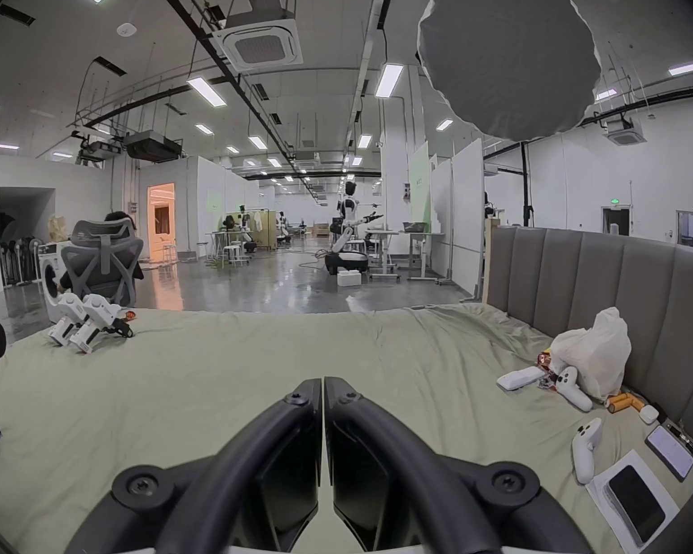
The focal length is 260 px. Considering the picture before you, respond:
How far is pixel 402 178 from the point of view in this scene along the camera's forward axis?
566.5 cm

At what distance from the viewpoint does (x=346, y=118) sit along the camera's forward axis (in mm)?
6553

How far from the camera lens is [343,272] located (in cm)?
360.1

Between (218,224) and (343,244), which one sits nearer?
(343,244)

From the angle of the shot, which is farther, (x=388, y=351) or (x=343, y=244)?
(x=343, y=244)

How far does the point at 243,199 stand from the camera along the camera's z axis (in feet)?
22.262

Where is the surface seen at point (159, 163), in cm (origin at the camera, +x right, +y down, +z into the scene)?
(-531.5, -326.7, 550.9)

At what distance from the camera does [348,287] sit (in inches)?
137.32

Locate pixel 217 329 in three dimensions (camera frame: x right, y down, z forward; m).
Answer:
(-0.454, 0.190, 0.817)

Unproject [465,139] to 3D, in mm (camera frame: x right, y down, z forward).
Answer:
(3637, -4093, 6457)

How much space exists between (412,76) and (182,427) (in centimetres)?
739.6

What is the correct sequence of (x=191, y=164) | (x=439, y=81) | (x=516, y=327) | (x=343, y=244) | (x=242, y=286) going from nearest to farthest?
(x=516, y=327), (x=439, y=81), (x=242, y=286), (x=343, y=244), (x=191, y=164)

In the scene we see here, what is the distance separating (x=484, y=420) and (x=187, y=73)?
6259 millimetres

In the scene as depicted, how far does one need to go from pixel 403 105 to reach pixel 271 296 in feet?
18.464

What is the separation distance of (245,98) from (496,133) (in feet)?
17.029

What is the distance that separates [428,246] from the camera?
14.010ft

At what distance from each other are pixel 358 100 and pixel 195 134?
484.0 centimetres

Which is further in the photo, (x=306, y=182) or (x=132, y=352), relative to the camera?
(x=306, y=182)

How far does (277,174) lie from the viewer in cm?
677.6

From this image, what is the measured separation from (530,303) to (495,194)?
817.5cm

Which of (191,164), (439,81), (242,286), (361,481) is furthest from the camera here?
(191,164)

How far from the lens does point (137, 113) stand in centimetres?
435.9

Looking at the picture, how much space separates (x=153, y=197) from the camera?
5.656 m
